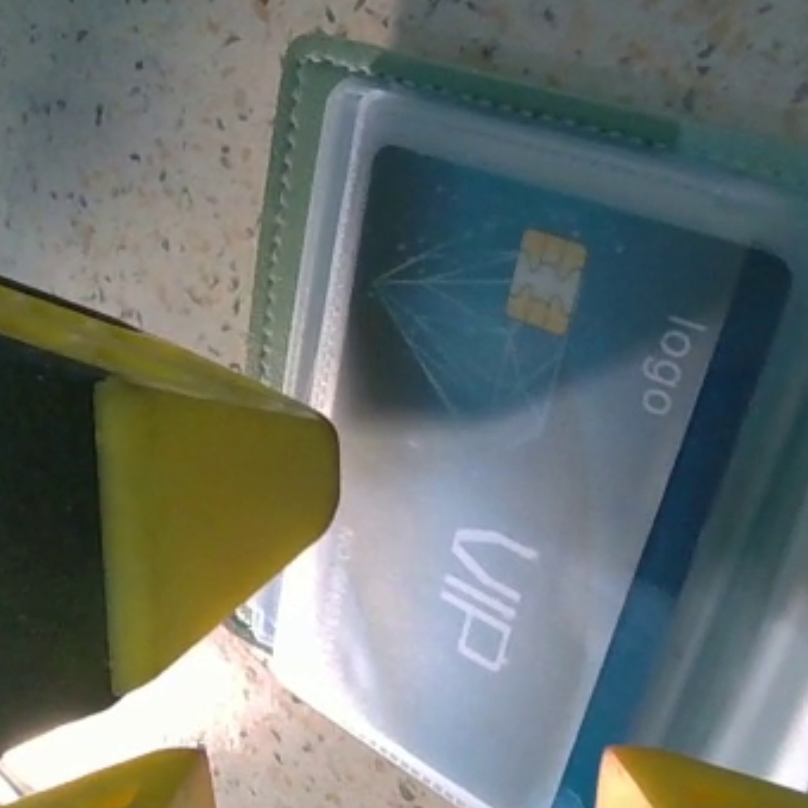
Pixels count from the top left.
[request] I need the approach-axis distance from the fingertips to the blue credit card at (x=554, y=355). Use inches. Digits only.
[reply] 1.5
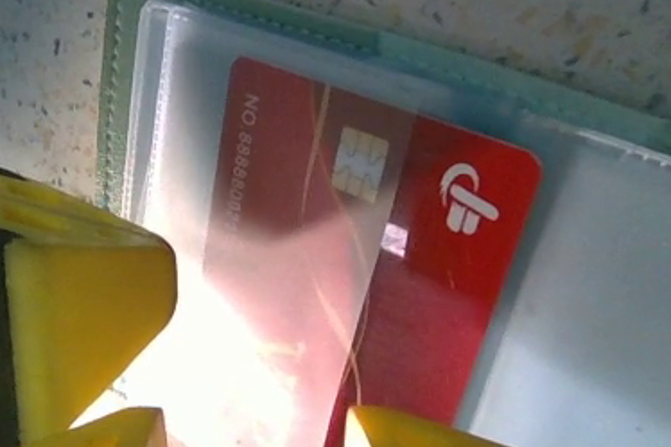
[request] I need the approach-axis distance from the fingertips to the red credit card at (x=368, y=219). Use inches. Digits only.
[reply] 1.4
